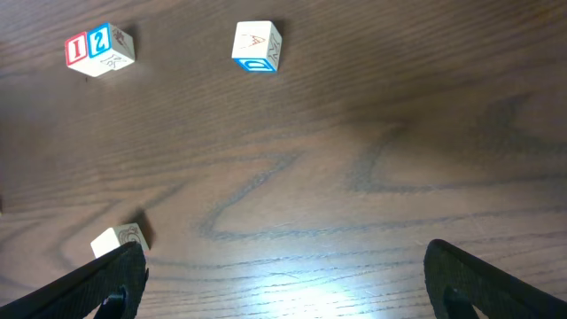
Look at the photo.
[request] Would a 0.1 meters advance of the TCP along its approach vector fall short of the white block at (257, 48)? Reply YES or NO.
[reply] YES
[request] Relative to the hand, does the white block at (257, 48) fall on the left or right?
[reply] Left.
